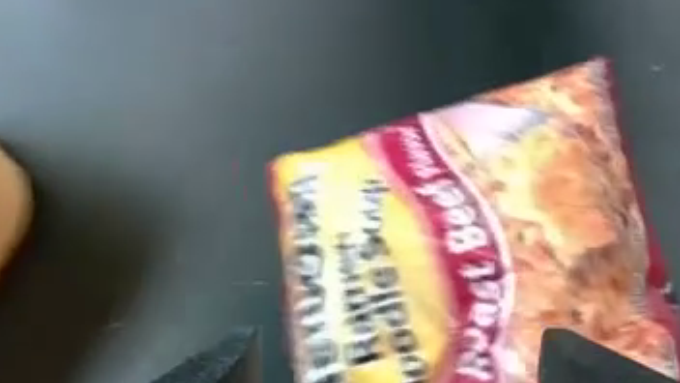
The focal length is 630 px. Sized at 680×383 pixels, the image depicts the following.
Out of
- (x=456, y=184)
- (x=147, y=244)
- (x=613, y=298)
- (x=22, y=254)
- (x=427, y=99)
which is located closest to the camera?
(x=613, y=298)

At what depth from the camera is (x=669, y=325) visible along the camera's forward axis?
158 millimetres

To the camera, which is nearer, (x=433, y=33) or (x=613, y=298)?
(x=613, y=298)

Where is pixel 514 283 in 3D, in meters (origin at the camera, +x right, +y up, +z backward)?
(0.045, -0.024, -0.160)

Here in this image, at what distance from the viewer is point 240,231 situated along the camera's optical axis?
0.25 meters

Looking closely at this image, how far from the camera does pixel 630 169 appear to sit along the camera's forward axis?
0.19 meters

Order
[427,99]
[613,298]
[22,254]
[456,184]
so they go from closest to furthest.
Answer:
[613,298] → [456,184] → [427,99] → [22,254]

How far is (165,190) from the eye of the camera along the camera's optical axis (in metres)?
0.28

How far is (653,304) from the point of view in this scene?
0.16 m

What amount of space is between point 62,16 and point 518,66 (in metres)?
0.27

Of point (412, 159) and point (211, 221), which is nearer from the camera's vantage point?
point (412, 159)

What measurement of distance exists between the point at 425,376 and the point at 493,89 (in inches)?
4.33

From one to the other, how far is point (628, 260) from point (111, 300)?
8.09 inches

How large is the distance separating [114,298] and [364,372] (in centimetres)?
14.7

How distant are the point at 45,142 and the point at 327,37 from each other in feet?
0.54

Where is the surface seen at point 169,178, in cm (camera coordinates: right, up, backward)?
(-7.5, 0.5, -27.7)

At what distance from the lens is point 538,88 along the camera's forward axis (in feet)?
0.62

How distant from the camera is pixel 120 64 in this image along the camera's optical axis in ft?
1.05

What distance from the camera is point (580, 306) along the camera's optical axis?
0.505 ft

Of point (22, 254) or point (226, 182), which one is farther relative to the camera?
point (22, 254)

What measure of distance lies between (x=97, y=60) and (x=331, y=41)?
0.14 metres

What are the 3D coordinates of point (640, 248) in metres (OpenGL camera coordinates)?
(0.079, -0.015, -0.162)

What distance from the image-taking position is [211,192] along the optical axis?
26.3 centimetres
